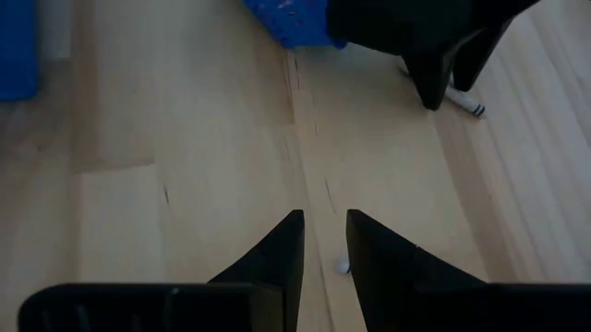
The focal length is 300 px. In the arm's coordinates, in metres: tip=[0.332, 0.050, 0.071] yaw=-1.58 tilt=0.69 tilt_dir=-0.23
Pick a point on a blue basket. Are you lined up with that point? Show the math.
Blue basket: at (292, 18)
Going straight down, the gripper lands at: (291, 237)
Gap right in the picture ≈ -0.007 m
Gap up in the picture ≈ 0.134 m
Picture right, in the arm's axes = (cos(yaw), sin(yaw)) = (cos(-1.58), sin(-1.58)) = (-0.009, -1.000)
Picture up, in the arm's axes = (-sin(yaw), cos(yaw)) = (1.000, -0.009)
Move = gap right × picture right + gap up × picture up = -0.007 × (-0.009, -1.000) + 0.134 × (1.000, -0.009) = (0.134, 0.006) m
New position = tip + move = (0.332, 0.050) + (0.134, 0.006) = (0.466, 0.056) m
Length of the move = √(0.134² + 0.006²) = 0.134 m
Lined up (within 0.02 m)? 0.134 ≥ 0.02, so no
